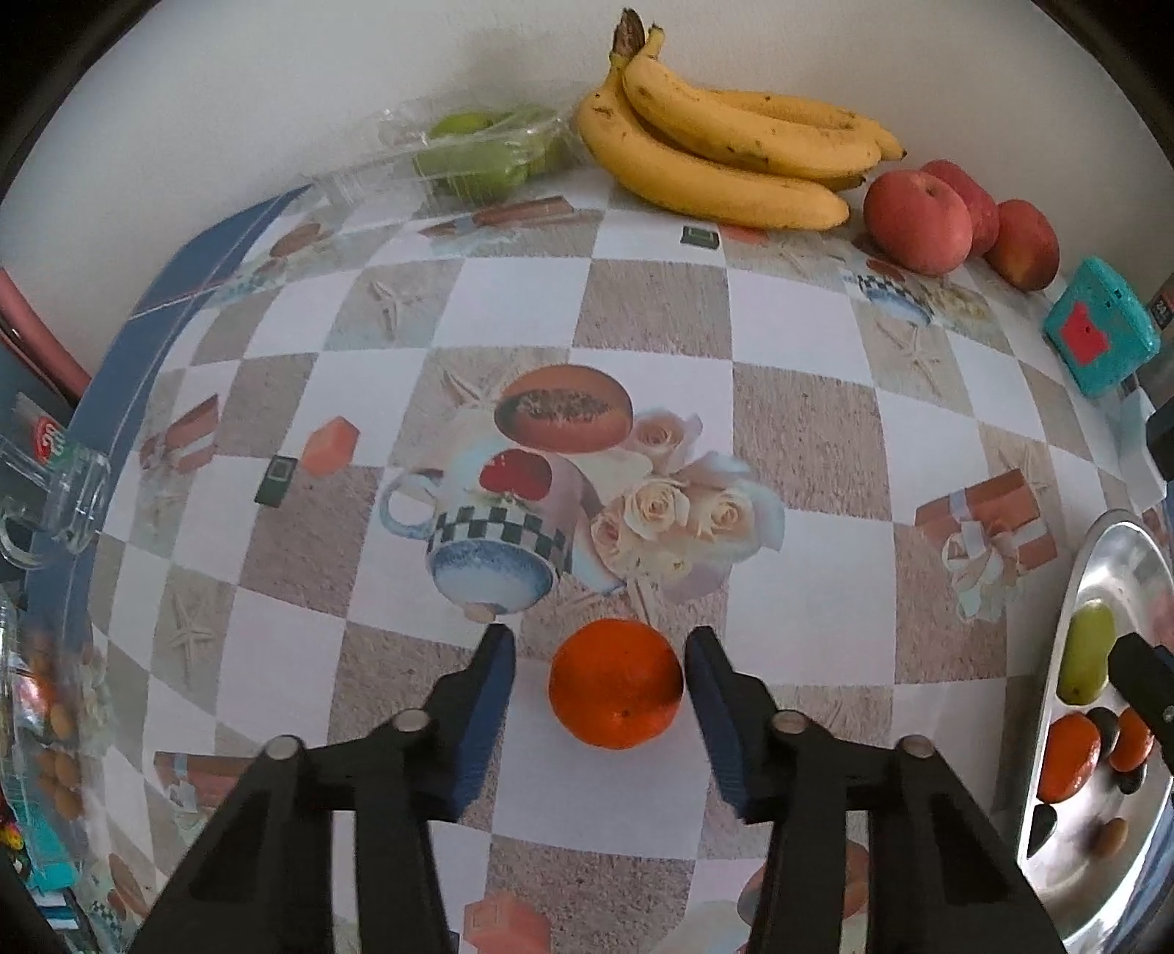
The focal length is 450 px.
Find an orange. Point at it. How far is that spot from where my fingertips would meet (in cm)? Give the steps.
Where the fingertips would meet: at (594, 633), depth ≈ 13.1 cm
Orange: at (617, 684), depth ≈ 10.9 cm
Forward = object depth - fingertip depth = 10.9 - 13.1 = -2.2 cm
Right of the fingertips ≈ 0.6 cm
Down from the fingertips ≈ 0.8 cm
Total distance = sqrt(forward^2 + right^2 + down^2) = sqrt((-2.2)^2 + 0.6^2 + 0.8^2) = 2.4 cm
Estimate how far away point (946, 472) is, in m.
0.154
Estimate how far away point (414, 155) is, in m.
0.193
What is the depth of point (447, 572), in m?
0.153
